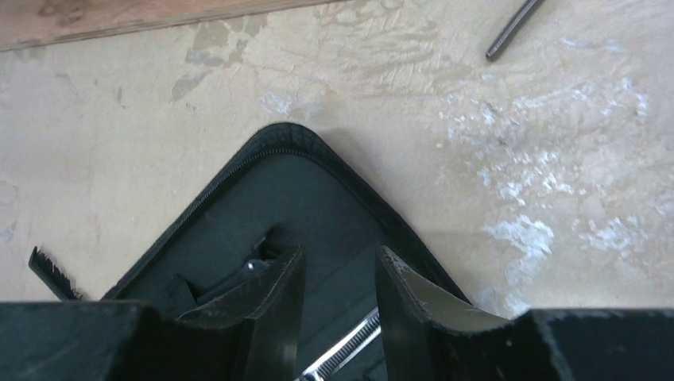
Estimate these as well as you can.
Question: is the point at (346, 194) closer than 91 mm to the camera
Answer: no

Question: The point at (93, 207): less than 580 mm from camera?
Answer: yes

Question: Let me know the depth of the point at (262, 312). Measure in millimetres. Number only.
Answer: 74

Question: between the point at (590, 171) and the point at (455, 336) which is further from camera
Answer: point at (590, 171)

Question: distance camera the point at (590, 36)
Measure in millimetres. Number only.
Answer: 158

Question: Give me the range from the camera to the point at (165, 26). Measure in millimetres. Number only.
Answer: 241

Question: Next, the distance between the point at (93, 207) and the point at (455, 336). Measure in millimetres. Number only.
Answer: 319

